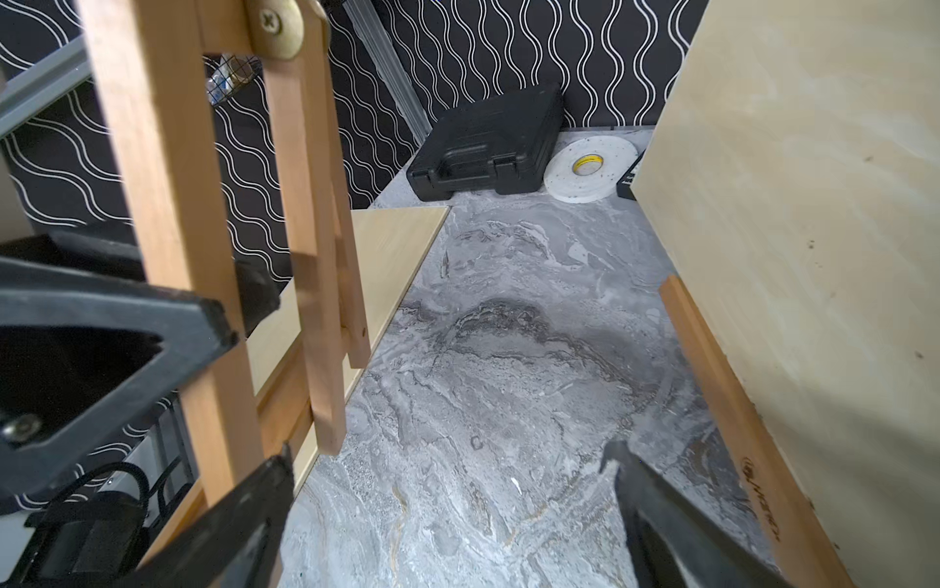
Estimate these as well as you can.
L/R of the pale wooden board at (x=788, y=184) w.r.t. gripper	right
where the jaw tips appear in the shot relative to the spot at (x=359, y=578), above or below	above
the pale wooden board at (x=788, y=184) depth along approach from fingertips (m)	0.123
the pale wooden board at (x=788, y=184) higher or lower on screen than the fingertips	higher
